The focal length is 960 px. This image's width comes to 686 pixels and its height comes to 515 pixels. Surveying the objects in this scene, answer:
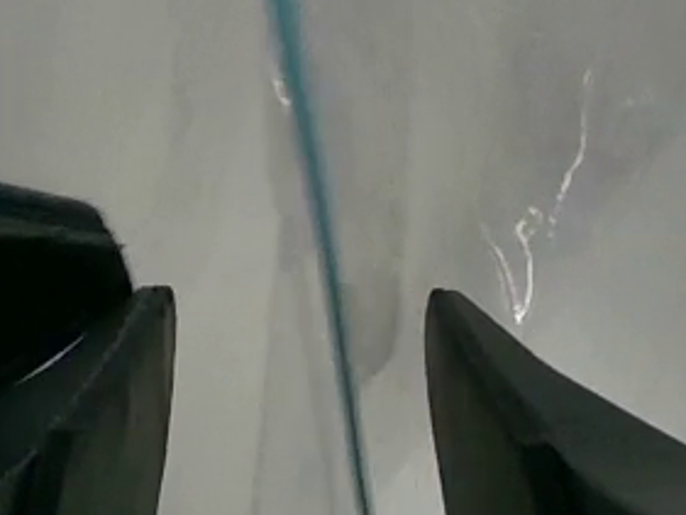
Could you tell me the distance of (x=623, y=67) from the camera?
304 mm

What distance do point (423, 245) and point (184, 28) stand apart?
131 mm

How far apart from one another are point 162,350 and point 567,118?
0.211 meters

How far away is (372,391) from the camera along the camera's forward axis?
1.180 ft

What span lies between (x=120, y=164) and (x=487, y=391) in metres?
0.319

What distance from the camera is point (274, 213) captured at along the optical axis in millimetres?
368

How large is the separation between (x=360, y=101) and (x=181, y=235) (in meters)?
0.096

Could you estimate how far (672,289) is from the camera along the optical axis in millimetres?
307

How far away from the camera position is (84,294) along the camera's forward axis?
0.133 m

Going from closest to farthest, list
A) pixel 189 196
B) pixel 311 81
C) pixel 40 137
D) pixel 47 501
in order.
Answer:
pixel 47 501, pixel 311 81, pixel 189 196, pixel 40 137

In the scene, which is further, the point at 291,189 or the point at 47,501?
the point at 291,189

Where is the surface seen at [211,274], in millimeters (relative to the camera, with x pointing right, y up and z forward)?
(-53, -6, 385)

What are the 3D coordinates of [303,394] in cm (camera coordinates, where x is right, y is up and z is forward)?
(-1.5, -5.2, 37.3)

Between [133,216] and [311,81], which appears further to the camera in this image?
[133,216]

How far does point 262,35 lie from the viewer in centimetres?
36.0

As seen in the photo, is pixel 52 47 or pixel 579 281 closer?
pixel 579 281

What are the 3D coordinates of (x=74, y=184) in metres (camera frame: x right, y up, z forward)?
(-0.117, 0.032, 0.411)

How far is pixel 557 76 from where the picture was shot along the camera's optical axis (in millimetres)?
314

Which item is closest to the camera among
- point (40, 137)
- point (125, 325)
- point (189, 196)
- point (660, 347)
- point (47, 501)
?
point (47, 501)

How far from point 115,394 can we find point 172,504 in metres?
0.321

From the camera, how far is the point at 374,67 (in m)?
0.342

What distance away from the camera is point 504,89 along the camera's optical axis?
32.2cm

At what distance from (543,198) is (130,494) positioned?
0.232 metres
